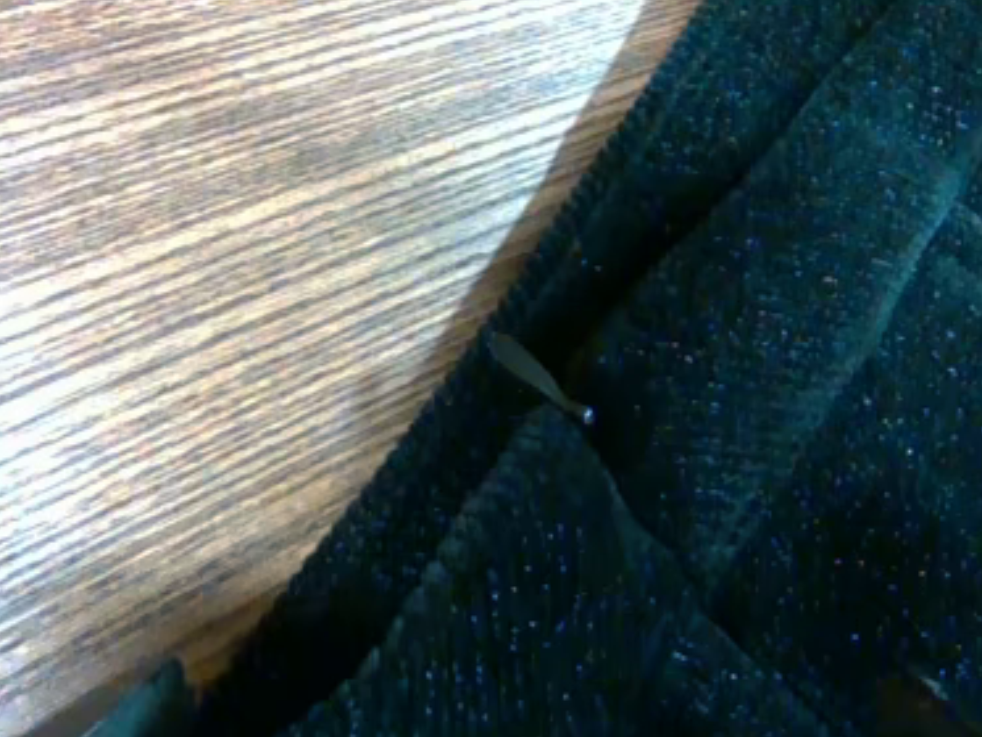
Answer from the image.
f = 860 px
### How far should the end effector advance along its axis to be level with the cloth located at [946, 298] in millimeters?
78

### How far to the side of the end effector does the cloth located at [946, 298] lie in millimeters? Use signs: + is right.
75

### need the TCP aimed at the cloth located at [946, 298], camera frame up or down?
up

